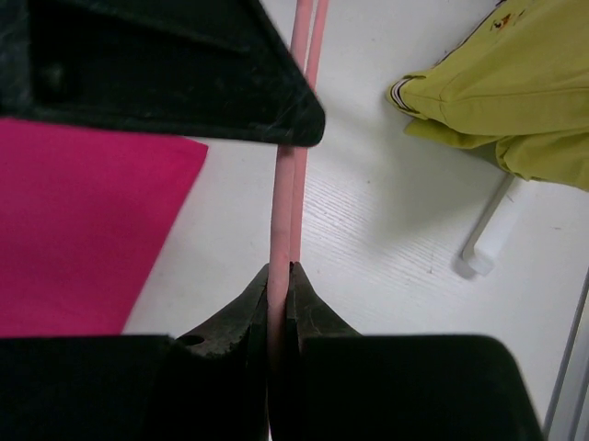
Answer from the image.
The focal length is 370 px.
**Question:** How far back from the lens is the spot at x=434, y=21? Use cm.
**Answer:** Roughly 47.7cm.

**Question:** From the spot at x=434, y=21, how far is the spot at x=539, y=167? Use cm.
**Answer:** Roughly 32.1cm.

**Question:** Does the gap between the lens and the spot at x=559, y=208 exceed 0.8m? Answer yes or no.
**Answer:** No

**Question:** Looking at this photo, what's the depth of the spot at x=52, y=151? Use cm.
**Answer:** 38.4cm, roughly.

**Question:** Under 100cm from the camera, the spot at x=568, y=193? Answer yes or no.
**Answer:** Yes

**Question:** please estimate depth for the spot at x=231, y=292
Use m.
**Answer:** The camera is 0.386m from the spot at x=231, y=292.

